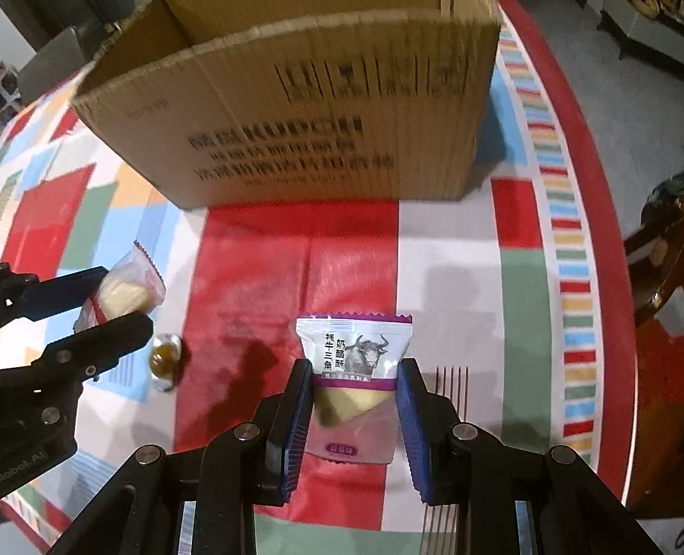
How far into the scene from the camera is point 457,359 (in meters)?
0.218

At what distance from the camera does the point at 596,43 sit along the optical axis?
1202 millimetres

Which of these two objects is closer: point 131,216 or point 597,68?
point 131,216

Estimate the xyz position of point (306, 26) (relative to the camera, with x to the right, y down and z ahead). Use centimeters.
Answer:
(-1.6, -10.3, 11.0)

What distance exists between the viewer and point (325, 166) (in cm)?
21.5

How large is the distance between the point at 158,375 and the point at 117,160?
0.968 feet

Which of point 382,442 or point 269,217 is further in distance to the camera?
point 269,217

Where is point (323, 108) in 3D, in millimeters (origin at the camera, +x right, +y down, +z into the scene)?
(-10, -87, 159)

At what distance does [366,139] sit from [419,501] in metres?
0.238

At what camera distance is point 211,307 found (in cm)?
26.1

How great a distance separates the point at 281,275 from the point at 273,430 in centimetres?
18.5

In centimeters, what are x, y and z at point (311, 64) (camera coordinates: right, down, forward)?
(-1.5, -9.6, 13.0)

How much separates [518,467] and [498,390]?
0.524 ft

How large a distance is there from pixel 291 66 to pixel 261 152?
7.6cm

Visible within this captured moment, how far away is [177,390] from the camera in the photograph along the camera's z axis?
0.244 metres

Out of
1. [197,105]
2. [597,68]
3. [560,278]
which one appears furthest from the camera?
[597,68]

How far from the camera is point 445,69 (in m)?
0.125

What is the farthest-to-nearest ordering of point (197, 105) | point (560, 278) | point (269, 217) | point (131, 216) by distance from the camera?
point (131, 216)
point (269, 217)
point (560, 278)
point (197, 105)

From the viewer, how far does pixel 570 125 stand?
0.842 ft

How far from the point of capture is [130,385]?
25.3 centimetres

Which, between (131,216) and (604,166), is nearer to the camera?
(131,216)

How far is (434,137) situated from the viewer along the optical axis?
0.575ft

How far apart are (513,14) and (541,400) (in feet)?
1.619
